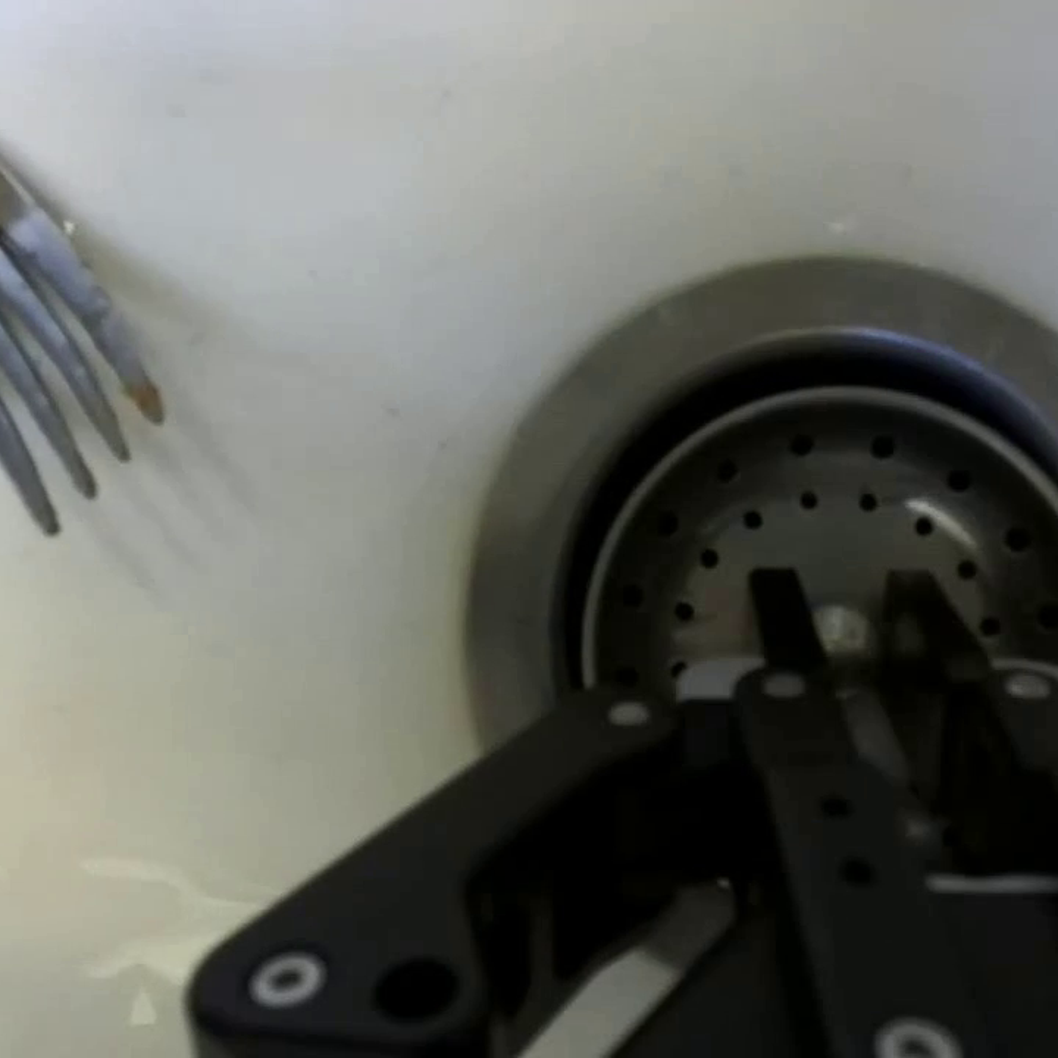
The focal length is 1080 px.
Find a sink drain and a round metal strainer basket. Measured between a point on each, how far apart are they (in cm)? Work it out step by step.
Sink drain: at (828, 420), depth: about 16.4 cm
Round metal strainer basket: at (847, 482), depth: about 16.5 cm
Offset in the image plane: about 1.0 cm
Depth offset = 16.5 - 16.4 = 0.1 cm
Straight-line distance = sqrt(offset in the image plane^2 + depth offset^2) = sqrt(1.0^2 + 0.1^2) = 1.0 cm
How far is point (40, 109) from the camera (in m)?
0.16
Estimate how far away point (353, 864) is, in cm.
9.6
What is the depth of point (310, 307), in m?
0.16
